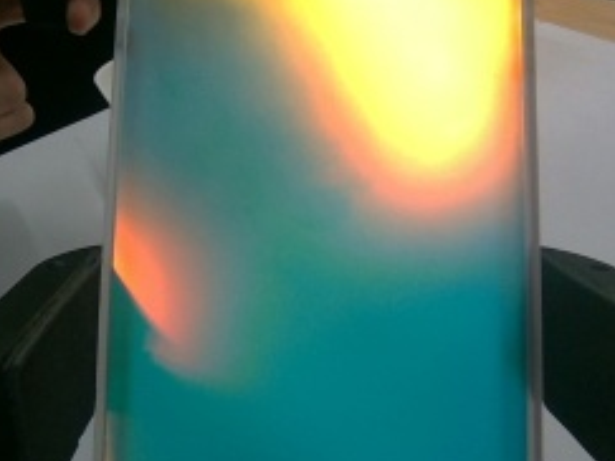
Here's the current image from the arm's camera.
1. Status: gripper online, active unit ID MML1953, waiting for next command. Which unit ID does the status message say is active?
The active unit ID is MML1953.
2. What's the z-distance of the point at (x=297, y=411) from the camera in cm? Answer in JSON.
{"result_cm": 7.6}
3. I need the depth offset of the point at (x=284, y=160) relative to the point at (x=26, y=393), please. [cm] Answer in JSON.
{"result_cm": 2.1}
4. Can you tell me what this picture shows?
A close-up of a flat, clear-edged rectangular panel with a blurry teal, yellow and orange surface, with dark gripper jaws on either side and white surfaces behind it.
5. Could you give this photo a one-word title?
Glow
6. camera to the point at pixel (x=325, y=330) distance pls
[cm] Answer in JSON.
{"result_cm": 7.8}
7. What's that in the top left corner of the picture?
Those look like part of a person's hand, with the fingers showing against a black background.
